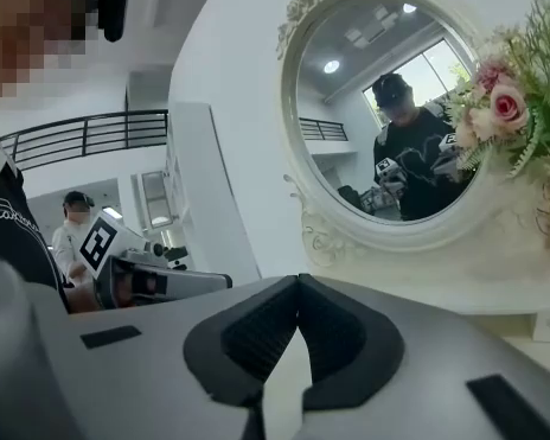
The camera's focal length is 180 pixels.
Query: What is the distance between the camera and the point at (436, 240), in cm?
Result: Estimated at 24.7 cm.
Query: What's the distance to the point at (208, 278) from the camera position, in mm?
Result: Depth: 187 mm.
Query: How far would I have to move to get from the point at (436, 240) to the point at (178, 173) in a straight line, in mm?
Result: About 1233 mm.
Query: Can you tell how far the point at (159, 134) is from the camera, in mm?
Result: Roughly 3021 mm from the viewpoint.
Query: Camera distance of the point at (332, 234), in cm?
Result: Somewhere near 46.3 cm.
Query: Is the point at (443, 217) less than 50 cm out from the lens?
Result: Yes.
